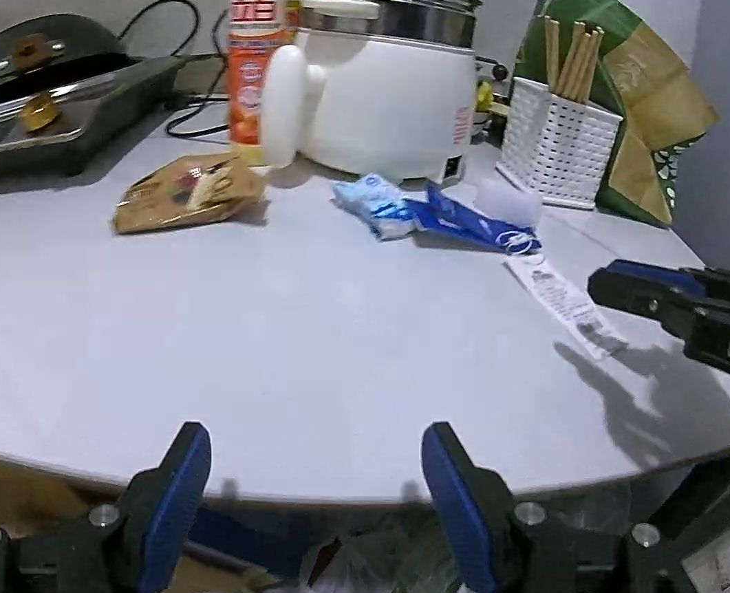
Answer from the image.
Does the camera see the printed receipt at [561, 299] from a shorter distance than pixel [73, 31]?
Yes
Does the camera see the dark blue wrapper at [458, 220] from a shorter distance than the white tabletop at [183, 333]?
No
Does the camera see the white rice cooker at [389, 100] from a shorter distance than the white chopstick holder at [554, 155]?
Yes
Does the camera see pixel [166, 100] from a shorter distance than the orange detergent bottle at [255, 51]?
No
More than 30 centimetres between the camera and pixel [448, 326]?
No
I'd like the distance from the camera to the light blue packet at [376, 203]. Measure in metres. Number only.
0.31
